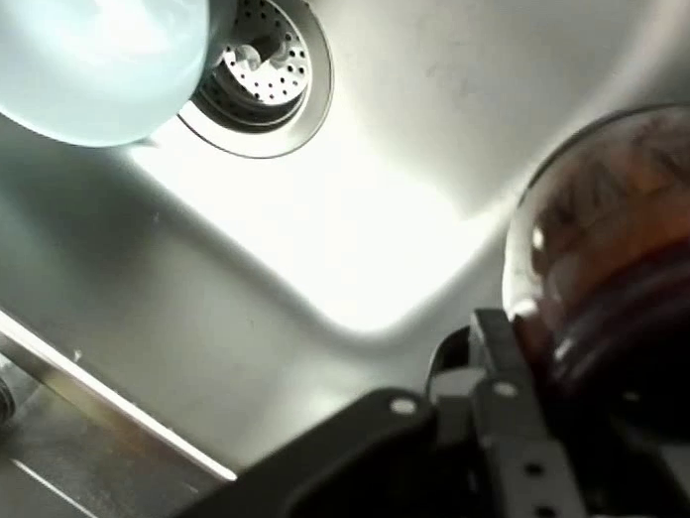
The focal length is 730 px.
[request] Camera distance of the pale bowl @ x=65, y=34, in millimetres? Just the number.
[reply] 456
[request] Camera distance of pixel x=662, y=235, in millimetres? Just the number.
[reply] 125
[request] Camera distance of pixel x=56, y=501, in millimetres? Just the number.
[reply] 486
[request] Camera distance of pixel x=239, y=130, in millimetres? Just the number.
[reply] 459
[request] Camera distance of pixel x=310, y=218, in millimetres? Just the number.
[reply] 469
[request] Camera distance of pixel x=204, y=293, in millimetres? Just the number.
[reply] 469
